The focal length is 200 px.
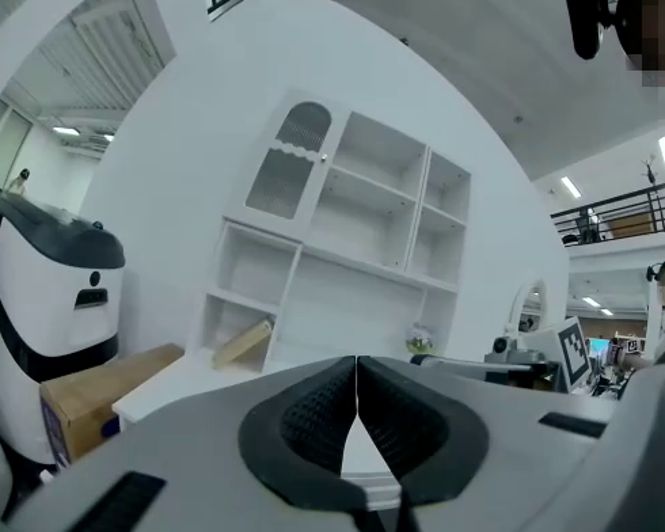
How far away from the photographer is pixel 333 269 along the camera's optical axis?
1.008 meters

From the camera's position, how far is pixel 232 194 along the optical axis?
699 millimetres

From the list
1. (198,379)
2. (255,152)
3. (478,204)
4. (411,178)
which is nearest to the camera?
(198,379)

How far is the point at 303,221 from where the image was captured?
2.404 feet

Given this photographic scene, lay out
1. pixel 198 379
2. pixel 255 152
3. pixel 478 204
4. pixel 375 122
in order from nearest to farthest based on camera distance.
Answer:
1. pixel 198 379
2. pixel 255 152
3. pixel 375 122
4. pixel 478 204

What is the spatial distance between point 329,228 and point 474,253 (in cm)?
97.3

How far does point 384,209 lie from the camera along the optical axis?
101.6cm

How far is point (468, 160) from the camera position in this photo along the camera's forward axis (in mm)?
1217

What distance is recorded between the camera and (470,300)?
113.8cm

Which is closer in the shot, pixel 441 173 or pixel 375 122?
pixel 375 122

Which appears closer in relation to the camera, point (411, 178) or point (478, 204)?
point (411, 178)

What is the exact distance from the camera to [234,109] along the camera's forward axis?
994 mm

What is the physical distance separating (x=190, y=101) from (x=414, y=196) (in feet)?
4.882

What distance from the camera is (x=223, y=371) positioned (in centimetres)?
64.4

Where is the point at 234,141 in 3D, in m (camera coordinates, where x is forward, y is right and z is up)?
(0.986, -0.561, 0.682)

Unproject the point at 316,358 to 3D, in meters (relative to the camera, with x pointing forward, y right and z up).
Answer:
(0.953, -0.081, -0.453)

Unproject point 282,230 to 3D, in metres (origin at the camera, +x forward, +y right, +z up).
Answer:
(0.719, -0.178, 0.128)

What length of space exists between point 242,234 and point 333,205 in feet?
1.531

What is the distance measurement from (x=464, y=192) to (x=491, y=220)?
528 millimetres

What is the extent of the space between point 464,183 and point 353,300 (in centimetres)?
89.7

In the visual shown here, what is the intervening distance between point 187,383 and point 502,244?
1.916m

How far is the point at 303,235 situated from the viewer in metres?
0.729
